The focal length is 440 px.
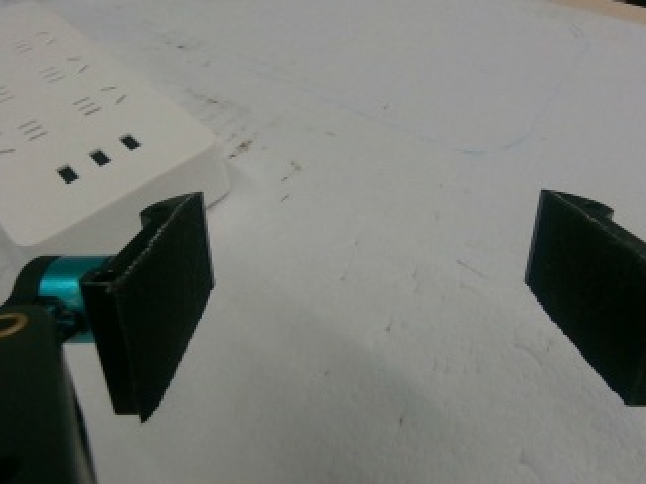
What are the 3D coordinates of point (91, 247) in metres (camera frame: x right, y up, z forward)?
(-0.088, -0.002, 0.169)

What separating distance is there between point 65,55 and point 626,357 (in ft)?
0.927

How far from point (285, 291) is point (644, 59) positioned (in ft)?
0.838

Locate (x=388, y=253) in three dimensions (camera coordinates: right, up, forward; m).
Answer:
(0.028, -0.005, 0.182)

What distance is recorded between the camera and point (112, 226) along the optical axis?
17.1cm

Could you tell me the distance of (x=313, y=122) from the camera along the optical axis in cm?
24.2

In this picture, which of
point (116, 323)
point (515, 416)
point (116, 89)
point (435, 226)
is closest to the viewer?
point (116, 323)

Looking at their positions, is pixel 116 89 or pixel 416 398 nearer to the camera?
pixel 416 398

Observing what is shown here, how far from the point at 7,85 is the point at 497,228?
248 millimetres

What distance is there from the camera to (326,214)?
0.649ft

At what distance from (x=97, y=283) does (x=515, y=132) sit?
0.700 ft

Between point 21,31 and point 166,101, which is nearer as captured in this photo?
point 166,101

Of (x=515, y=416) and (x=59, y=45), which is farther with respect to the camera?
(x=59, y=45)

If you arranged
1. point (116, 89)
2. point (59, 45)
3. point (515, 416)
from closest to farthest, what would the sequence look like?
1. point (515, 416)
2. point (116, 89)
3. point (59, 45)

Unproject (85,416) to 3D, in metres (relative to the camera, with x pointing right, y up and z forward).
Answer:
(-0.077, -0.057, 0.143)

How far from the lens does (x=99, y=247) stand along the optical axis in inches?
6.74

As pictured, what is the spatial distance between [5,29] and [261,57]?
152 millimetres

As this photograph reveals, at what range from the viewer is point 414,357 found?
151 mm

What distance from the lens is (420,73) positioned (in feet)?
0.869

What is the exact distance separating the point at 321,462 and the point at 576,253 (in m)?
0.093

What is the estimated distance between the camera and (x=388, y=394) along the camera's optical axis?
143 mm

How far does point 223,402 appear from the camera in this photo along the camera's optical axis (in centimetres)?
14.5

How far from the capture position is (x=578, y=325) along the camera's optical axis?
91 mm
